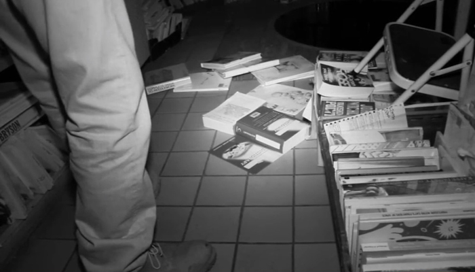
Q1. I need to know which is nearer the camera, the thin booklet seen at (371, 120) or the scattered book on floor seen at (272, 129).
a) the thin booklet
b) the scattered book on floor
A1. a

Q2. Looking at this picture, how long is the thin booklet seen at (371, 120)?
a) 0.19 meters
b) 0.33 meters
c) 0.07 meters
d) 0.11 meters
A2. a

